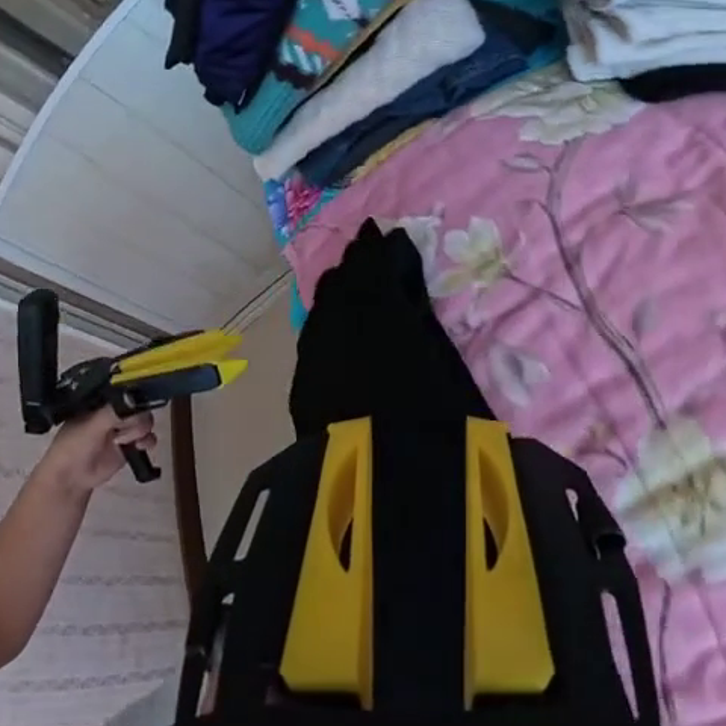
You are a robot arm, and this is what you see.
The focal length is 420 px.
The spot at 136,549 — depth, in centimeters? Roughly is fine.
110 cm
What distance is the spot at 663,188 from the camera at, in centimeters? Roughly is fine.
25 cm
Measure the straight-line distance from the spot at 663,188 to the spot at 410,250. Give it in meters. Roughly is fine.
0.21 m
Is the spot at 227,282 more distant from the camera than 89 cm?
yep
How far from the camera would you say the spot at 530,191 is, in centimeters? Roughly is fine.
31 cm
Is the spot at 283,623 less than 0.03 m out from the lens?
nope
